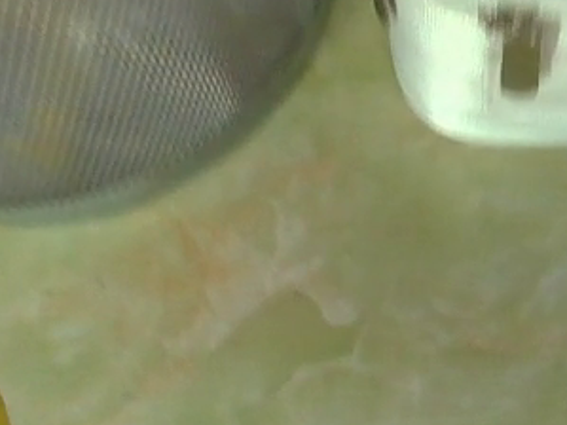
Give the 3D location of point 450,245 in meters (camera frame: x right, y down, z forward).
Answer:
(0.055, 0.011, 0.243)

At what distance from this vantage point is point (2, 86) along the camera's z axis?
18.3 centimetres

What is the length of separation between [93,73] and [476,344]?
138 millimetres

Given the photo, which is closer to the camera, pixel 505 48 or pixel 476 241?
pixel 505 48

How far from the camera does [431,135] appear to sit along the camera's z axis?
0.850 ft

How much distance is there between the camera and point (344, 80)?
0.275 m

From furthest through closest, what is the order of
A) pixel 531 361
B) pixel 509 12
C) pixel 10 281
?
pixel 10 281, pixel 531 361, pixel 509 12

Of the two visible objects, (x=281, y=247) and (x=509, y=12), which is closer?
(x=509, y=12)

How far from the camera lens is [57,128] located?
0.680 feet

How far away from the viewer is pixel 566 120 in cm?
22.2

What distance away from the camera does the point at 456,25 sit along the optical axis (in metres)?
0.188

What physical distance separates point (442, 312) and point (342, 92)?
0.090m

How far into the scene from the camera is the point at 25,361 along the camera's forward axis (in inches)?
10.27

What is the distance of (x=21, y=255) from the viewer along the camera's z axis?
27.7 cm

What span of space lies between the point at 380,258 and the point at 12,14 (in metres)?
0.137

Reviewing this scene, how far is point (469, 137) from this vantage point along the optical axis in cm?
25.2

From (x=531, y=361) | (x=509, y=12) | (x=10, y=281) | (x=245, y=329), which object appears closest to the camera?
(x=509, y=12)

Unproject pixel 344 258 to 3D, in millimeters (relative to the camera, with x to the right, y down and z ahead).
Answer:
(21, 15, 249)

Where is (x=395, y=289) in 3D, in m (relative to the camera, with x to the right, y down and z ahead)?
(0.037, 0.025, 0.241)

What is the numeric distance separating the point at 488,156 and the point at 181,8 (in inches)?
4.77

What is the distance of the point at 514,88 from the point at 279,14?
8.0 cm

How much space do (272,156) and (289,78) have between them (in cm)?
2.9

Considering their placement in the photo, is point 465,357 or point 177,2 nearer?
point 177,2
